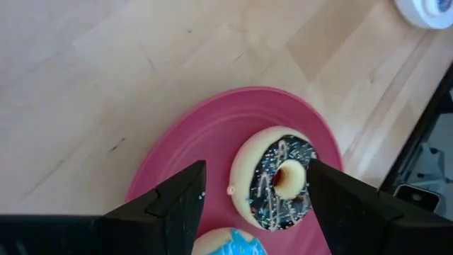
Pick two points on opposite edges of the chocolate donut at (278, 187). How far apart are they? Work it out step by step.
Physical span ≈ 7.8 cm
Edge pixels: (265, 228), (278, 126)
Span in pixels = √((278 - 265)² + (228 - 126)²) = 103 px
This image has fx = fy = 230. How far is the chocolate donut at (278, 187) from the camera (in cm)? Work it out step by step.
Distance = focal length × physical span / span in pixels = 230 × 7.8 / 103 = 17.4 cm
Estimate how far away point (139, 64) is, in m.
0.152
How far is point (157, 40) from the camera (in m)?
0.156
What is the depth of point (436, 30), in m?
0.352
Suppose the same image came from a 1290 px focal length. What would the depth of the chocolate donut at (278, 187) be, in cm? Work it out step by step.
Distance = focal length × physical span / span in pixels = 1290 × 7.8 / 103 = 97.7 cm
